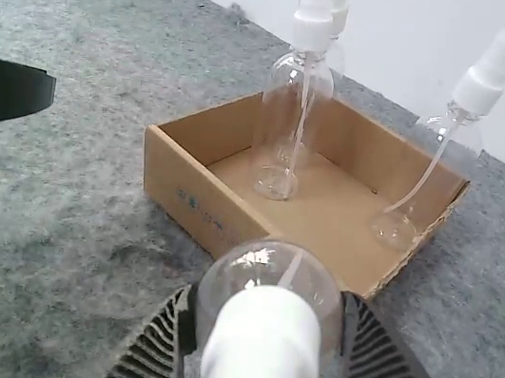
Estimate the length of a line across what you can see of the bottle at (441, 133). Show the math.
Actual size ≈ 5.0 cm
Edges: (417, 123), (482, 151)
Size in pixels = sqrt((482 - 417)^2 + (151 - 123)^2) = 71 px
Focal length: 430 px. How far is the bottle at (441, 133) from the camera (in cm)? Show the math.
Distance from the camera = focal length * actual size / size in pixels = 430 * 5.0 / 71 = 30.3 cm
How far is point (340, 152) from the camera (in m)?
0.416
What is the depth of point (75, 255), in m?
0.287
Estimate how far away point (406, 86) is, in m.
0.565
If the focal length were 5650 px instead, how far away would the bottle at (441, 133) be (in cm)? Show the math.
Distance from the camera = focal length * actual size / size in pixels = 5650 * 5.0 / 71 = 397.9 cm
